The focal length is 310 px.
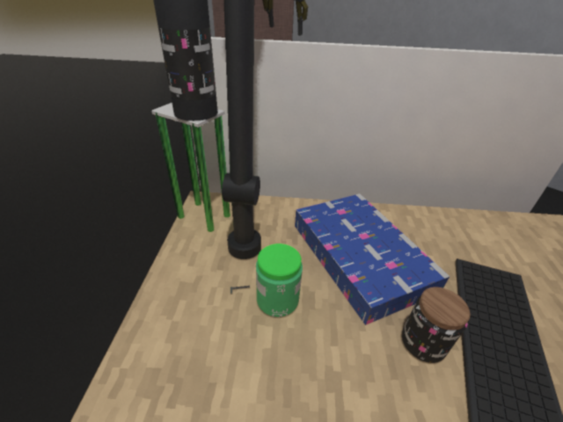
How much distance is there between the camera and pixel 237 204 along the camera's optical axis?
24.88 inches

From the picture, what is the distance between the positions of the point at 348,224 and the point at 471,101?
0.472 meters

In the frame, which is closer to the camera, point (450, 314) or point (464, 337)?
point (450, 314)

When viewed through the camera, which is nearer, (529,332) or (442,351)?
(442,351)

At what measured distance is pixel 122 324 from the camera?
0.573 m

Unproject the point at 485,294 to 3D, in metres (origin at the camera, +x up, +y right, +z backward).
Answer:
(-0.168, 0.412, -0.637)

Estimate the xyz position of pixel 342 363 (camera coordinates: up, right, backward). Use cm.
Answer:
(-25.7, 10.3, -53.0)

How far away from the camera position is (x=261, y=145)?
3.071 ft

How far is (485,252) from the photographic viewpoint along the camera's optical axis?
2.469ft

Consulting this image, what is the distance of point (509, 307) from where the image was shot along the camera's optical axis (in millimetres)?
611

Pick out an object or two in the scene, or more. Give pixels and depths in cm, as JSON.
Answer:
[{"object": "keyboard", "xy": [503, 350], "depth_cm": 54.1}, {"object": "box", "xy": [368, 257], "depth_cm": 65.1}, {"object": "jar", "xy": [278, 280], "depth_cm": 53.0}]

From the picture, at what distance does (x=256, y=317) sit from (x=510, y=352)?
444 mm

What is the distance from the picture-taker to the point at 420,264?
0.640m

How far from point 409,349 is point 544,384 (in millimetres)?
204

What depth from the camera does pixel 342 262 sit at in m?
0.636

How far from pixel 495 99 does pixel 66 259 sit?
1.843 m

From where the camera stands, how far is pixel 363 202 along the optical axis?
2.630 feet

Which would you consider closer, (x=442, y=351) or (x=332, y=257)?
(x=442, y=351)
